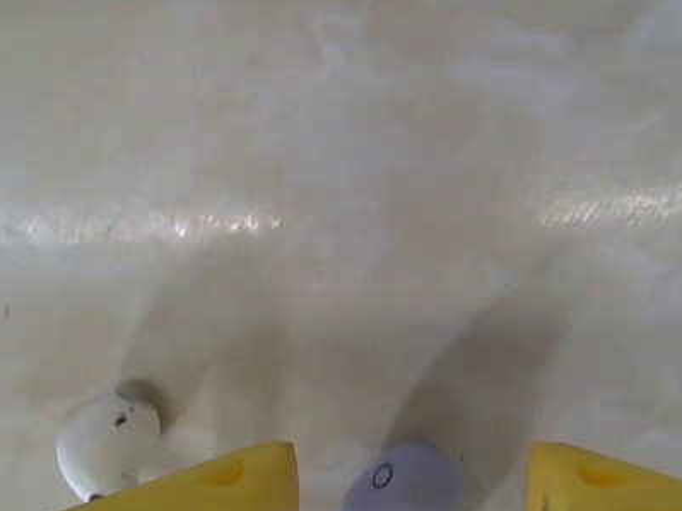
Question: How far does the camera sit from the lavender earbud located at (397, 498)?
Answer: The depth is 11.1 cm.

Question: Measure point (436, 94) to the lavender earbud located at (397, 498), straight line.
Answer: It comes to 6.7 cm.

Question: Measure the straight-line distance from point (595, 443) to point (506, 110).
Answer: Looks like 6.1 cm.

Question: At what distance from the camera does point (253, 67) appear?
Answer: It's about 11.3 cm away.

Question: How long would a straight line from point (235, 332) to point (253, 67) be?
Answer: 4.6 cm

Question: In this photo, does point (392, 328) lie less than 21 cm from the point the shot was taken from?
Answer: yep

Question: Point (537, 53) — depth?
Answer: 10.8 cm or so.

